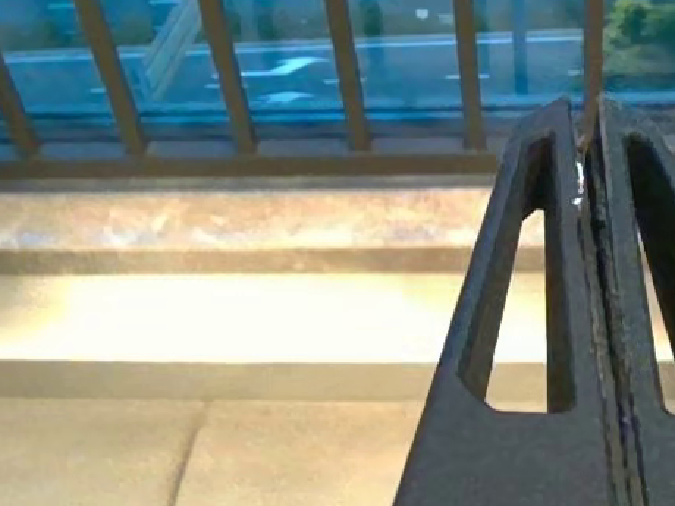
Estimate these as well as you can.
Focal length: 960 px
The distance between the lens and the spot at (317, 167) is 1076 mm.
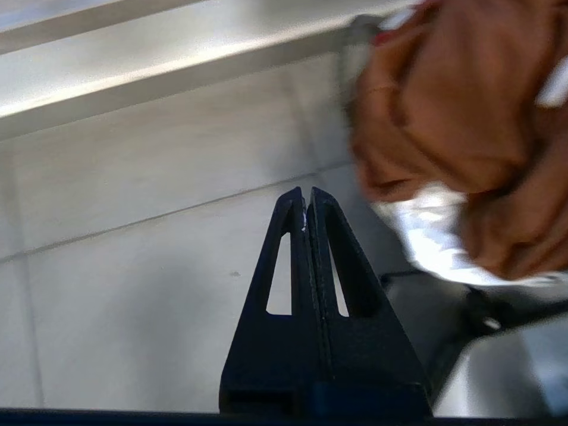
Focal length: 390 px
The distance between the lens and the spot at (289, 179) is 753 mm.
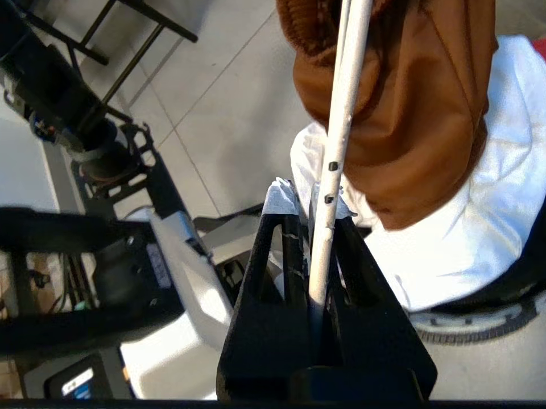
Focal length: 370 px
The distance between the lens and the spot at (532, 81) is 368 mm.
